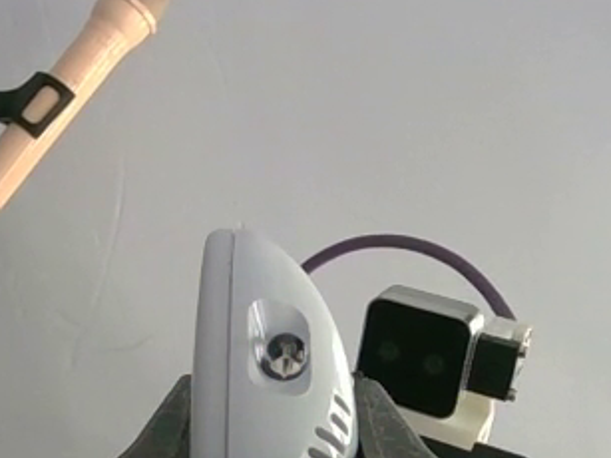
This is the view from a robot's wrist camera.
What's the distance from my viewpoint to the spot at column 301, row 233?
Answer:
Roughly 806 mm.
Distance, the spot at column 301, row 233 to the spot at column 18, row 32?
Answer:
Roughly 307 mm in a straight line.
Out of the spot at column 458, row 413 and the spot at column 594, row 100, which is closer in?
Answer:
Looks like the spot at column 458, row 413.
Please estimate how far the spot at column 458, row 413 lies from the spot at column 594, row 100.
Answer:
About 614 mm, straight-line.
